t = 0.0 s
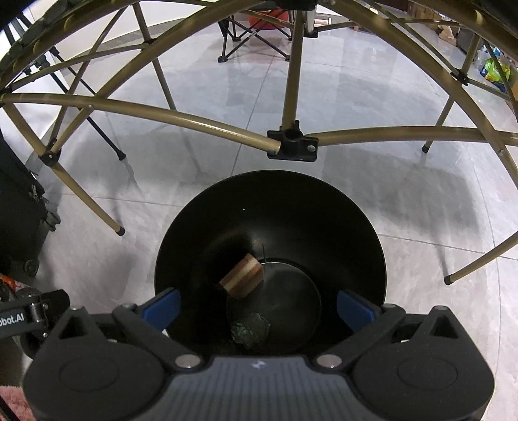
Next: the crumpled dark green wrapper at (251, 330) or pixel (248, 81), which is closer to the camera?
the crumpled dark green wrapper at (251, 330)
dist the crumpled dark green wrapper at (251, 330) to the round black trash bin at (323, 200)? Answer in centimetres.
26.8 cm
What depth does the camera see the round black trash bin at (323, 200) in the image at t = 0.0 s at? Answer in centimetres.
25.6 cm
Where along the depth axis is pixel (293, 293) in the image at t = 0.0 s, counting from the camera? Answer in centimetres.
45.7 cm
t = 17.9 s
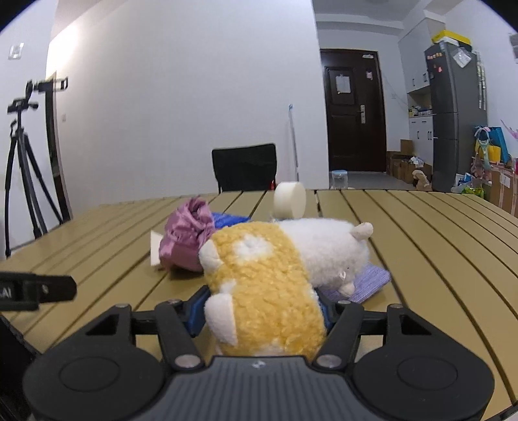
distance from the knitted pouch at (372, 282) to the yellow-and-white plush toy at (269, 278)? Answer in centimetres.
11.7 cm
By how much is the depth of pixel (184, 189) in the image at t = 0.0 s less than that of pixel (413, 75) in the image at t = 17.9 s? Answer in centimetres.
195.3 cm
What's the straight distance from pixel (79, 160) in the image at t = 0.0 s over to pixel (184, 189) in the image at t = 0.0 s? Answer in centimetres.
53.6 cm
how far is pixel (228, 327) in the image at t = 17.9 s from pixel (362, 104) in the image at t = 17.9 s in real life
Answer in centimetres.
414.8 cm
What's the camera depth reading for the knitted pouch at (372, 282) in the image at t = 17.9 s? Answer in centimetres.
17.5 cm
